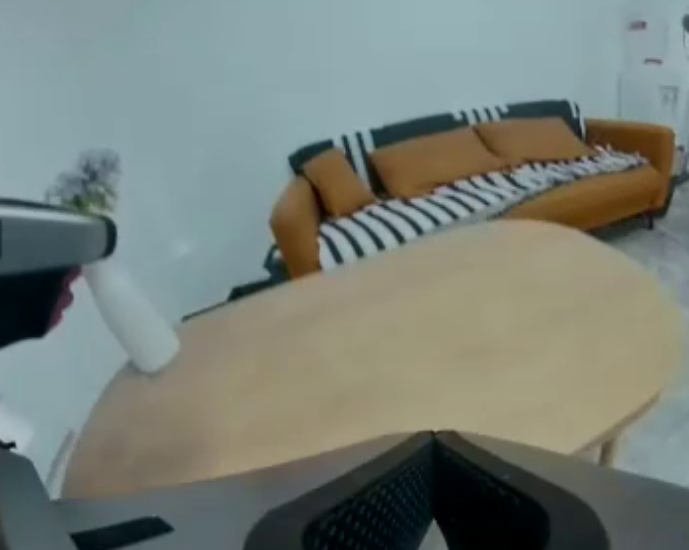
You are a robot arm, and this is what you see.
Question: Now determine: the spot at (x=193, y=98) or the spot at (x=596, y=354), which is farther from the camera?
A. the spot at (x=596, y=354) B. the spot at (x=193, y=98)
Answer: B

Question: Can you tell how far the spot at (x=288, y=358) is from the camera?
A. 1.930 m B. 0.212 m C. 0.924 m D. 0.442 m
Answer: D

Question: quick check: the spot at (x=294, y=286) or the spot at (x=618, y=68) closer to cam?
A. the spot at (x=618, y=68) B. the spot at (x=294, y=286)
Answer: B

